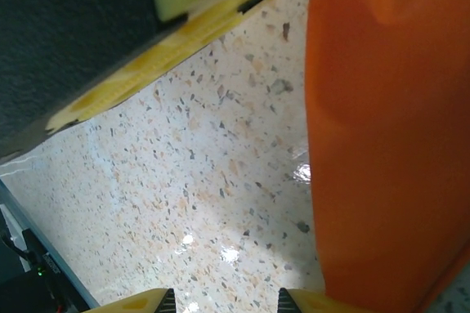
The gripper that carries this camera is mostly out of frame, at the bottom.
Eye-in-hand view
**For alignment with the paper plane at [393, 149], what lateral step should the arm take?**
1.3 inches right

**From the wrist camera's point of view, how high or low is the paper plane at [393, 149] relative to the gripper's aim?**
2.0 inches up

